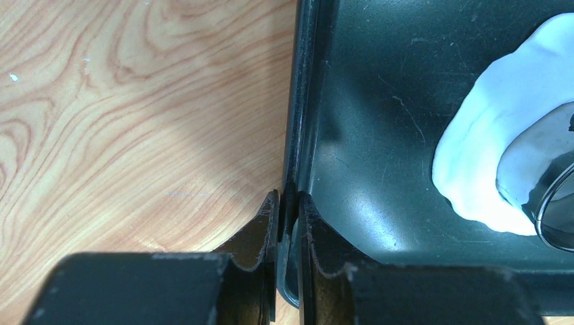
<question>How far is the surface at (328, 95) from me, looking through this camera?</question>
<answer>13.2 cm</answer>
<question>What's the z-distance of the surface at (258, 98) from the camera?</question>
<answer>12.9 cm</answer>
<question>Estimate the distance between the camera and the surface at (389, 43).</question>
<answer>12.1 cm</answer>
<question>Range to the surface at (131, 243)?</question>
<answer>17.3 cm</answer>
